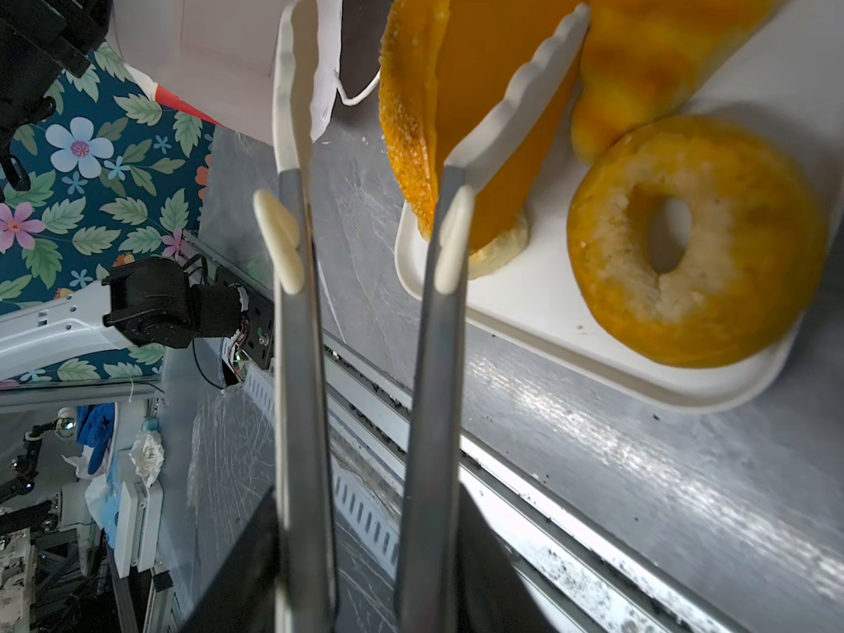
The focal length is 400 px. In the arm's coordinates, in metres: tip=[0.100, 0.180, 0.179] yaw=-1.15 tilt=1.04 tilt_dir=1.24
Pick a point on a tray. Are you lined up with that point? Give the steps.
Tray: pixel (805, 82)
Going straight down, the gripper lands at: (627, 415)
Gap right in the image ≈ 0.079 m
Gap up in the image ≈ 0.131 m
Image right, in the arm's axes = (cos(yaw), sin(yaw)) = (cos(-1.15), sin(-1.15)) = (0.408, -0.913)
Image up, in the arm's axes = (-sin(yaw), cos(yaw)) = (0.913, 0.408)
Move = gap right * image right + gap up * image up = 0.079 * (0.408, -0.913) + 0.131 * (0.913, 0.408) = (0.152, -0.019) m
Target = tip + move = (0.100, 0.180) + (0.152, -0.019) = (0.252, 0.161) m
Length of the move = sqrt(0.152^2 + (-0.019)^2) = 0.153 m
Lined up (within 0.02 m)? 0.153 >= 0.02, so no
